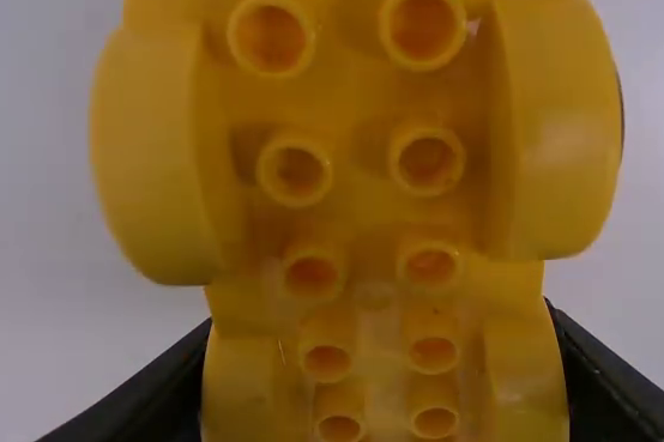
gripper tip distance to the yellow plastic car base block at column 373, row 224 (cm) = 3.9
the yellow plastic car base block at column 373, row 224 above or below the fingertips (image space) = above
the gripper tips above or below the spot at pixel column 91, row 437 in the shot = above
